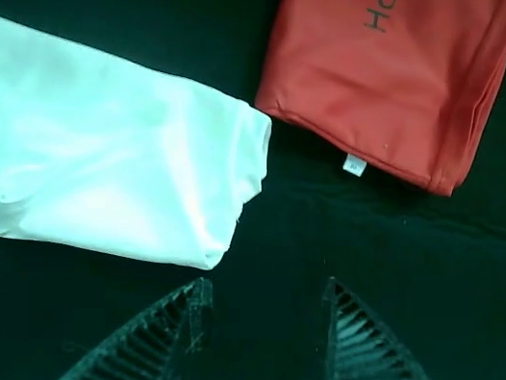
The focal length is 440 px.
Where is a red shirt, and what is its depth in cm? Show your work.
Position in the image: (392, 87)
Edge pixels: (272, 27), (494, 101)
Size in pixels = √((494 - 272)² + (101 - 27)²) = 234 px
True size ≈ 16.5 cm
Depth = focal length · true size / size in pixels = 440 · 16.5 / 234 = 31.0 cm
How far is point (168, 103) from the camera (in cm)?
28.5
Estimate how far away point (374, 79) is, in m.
0.30
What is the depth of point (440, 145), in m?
0.30
